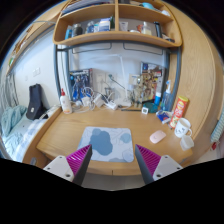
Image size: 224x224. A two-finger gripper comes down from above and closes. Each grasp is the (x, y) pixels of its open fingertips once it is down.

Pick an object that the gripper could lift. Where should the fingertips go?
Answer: [[152, 133], [163, 141]]

